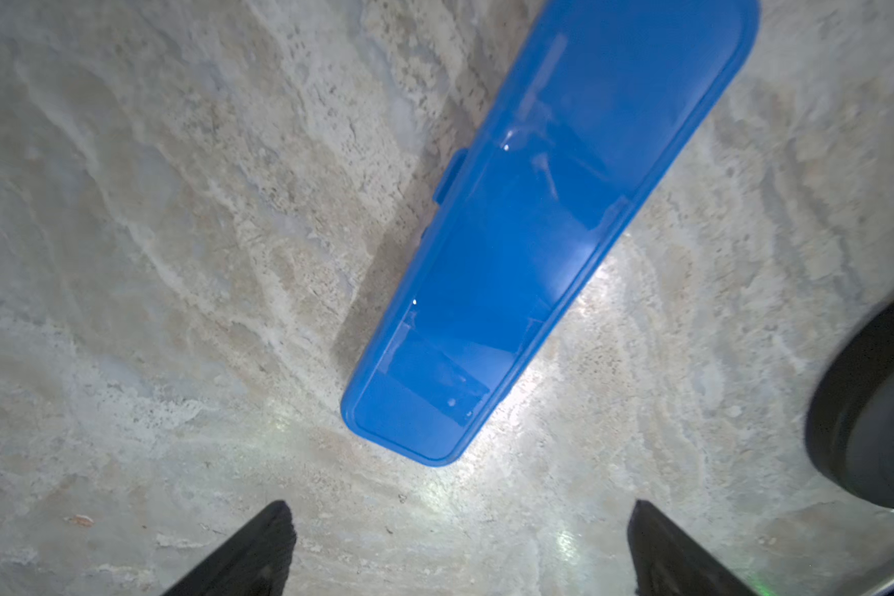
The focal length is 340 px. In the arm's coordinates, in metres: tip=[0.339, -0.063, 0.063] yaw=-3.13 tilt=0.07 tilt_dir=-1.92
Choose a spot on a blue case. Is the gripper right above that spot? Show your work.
Blue case: pixel (624, 68)
Where the gripper would land: (456, 418)
Gap right in the picture ≈ 0.045 m
Gap up in the picture ≈ 0.105 m
Picture right, in the arm's axes = (cos(yaw), sin(yaw)) = (cos(-3.13), sin(-3.13)) = (-1.000, -0.012)
Picture up, in the arm's axes = (-sin(yaw), cos(yaw)) = (0.012, -1.000)
Move = gap right × picture right + gap up × picture up = 0.045 × (-1.000, -0.012) + 0.105 × (0.012, -1.000) = (-0.044, -0.106) m
New position = tip + move = (0.339, -0.063) + (-0.044, -0.106) = (0.295, -0.169) m
Distance to move = √((-0.044)² + (-0.106)²) = 0.115 m
Lined up (within 0.02 m)? 0.115 ≥ 0.02, so no
